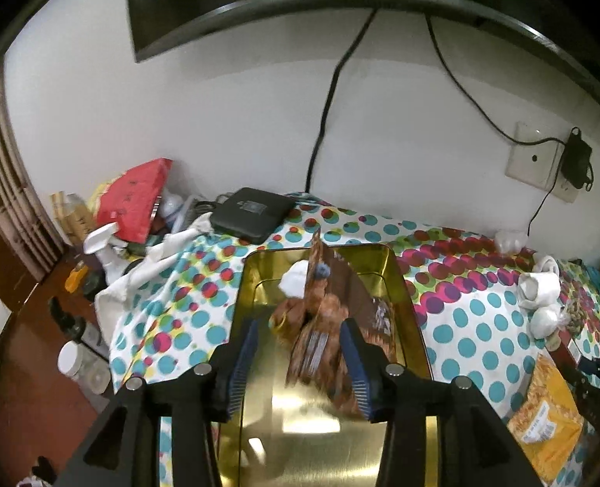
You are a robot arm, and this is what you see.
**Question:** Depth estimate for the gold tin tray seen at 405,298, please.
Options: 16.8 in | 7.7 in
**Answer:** 7.7 in

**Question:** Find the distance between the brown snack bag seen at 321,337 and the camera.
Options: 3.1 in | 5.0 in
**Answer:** 5.0 in

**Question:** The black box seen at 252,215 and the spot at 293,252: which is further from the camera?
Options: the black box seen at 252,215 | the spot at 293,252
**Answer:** the black box seen at 252,215

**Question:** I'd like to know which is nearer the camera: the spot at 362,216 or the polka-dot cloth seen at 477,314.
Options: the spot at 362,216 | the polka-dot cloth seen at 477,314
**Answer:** the polka-dot cloth seen at 477,314

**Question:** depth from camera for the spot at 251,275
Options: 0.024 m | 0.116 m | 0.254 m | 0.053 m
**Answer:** 0.254 m

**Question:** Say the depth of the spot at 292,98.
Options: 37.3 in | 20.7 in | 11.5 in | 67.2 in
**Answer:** 11.5 in

